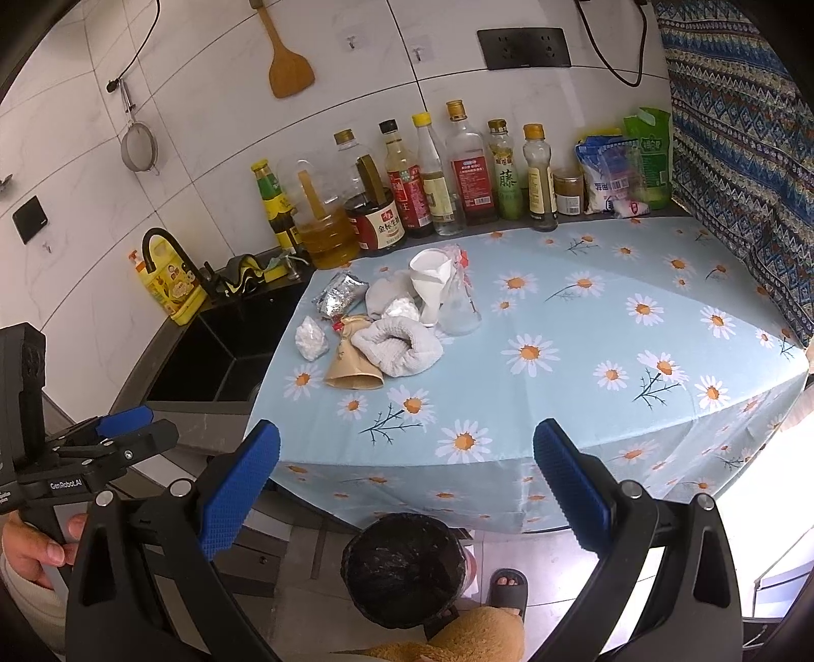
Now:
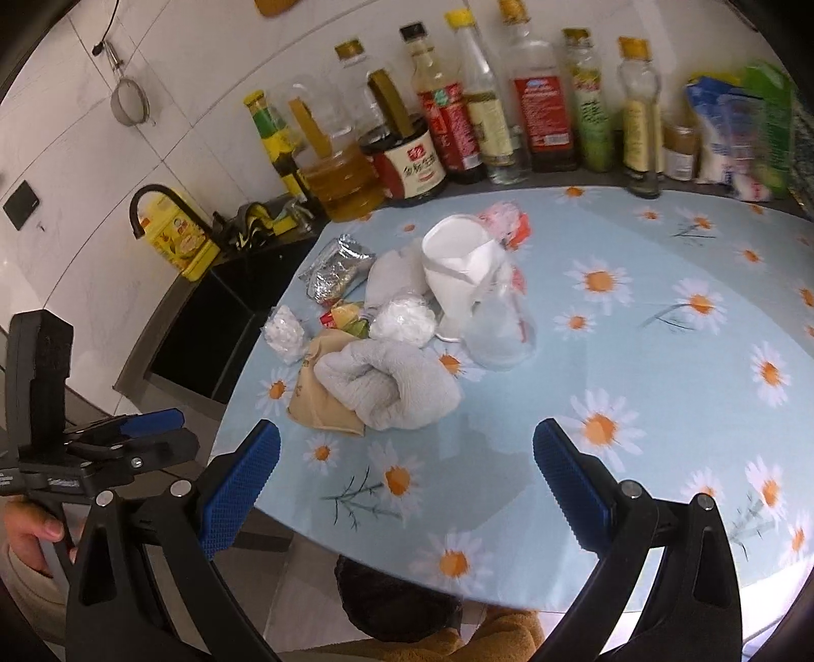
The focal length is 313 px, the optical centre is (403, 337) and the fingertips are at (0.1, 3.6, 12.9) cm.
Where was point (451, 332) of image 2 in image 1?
[429, 320]
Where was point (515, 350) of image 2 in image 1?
[471, 321]
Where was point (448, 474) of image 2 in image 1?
[446, 394]
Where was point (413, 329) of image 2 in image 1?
[409, 315]
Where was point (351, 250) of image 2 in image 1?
[352, 279]
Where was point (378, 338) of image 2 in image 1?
[391, 317]
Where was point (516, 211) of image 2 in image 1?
[459, 249]
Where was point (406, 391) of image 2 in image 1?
[415, 339]
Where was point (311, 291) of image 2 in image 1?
[324, 308]
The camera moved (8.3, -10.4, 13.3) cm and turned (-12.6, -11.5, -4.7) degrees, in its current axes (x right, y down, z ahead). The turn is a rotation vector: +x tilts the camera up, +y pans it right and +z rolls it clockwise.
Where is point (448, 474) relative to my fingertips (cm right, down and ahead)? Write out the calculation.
Match in image 1: (446, 394)
Lens distortion: too large to triangulate
Depth ≈ 20.5 cm
Right of the camera ≈ 3.2 cm
Down from the camera ≈ 9.7 cm
Offset = (right, down, depth) - fingertips = (3.2, 9.7, 20.5) - (0.1, 3.6, 12.9) = (3.1, 6.1, 7.6) cm
Is that point where the fingertips would close? no
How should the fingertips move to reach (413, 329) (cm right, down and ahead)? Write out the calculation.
Match in image 1: (409, 315)
Lens distortion: small
Without the rotation = (409, 315) rotated by (12.6, 11.5, 4.7) degrees = (480, 245)
Disparity in y = 245 - 329 = -84 px
Pixels from centre = 245 - 337 = -92 px
Depth = (focal length · move down - pixels from centre · move ahead) / disparity = (313 · (-10.4) - (-92) · 13.3) / (-84) = (-3255.2 - (-1223.6)) / (-84) = -2031.6 / (-84) = 24.2 cm
Right of the camera = (x - centre x) · depth / focal length = (413 - 403) · 24.2 / 313 = 0.8 cm
Down from the camera = (y - centre y) · depth / focal length = (329 - 337) · 24.2 / 313 = -0.6 cm
Offset = (right, down, depth) - fingertips = (0.8, -0.6, 24.2) - (0.1, 3.6, 12.9) = (0.7, -4.2, 11.3) cm
Is that point where the fingertips would close? no
